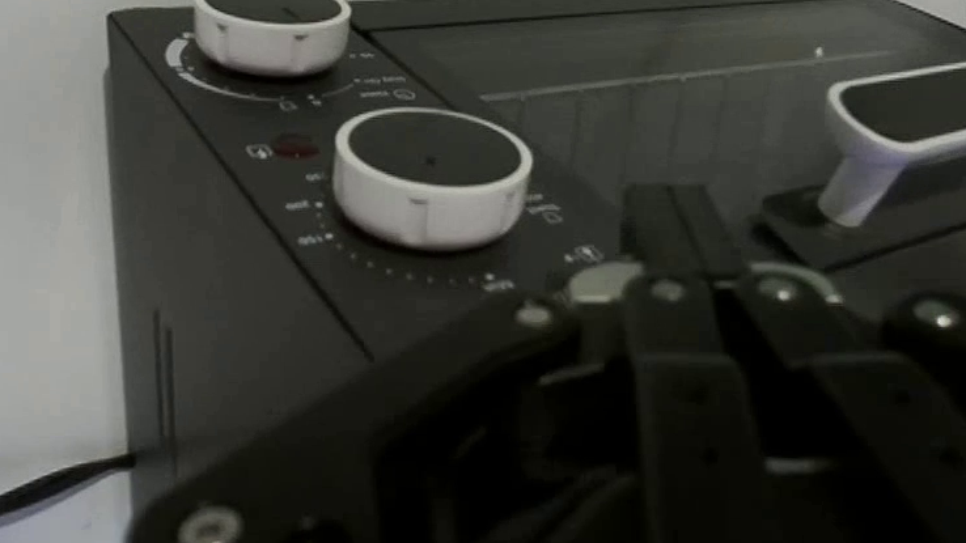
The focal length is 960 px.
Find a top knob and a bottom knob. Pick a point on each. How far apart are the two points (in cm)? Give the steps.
Top knob: pixel (271, 25), depth: about 24.4 cm
Bottom knob: pixel (428, 162), depth: about 19.5 cm
Gap across the image: about 5.5 cm
Depth gap = 24.4 - 19.5 = 4.9 cm
Distance = sqrt(gap across the image^2 + depth gap^2) = sqrt(5.5^2 + 4.9^2) = 7.4 cm
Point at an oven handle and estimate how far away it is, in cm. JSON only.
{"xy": [911, 117], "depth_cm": 21.9}
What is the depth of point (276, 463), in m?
0.094
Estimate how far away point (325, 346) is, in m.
0.176
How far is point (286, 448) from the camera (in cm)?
9.6
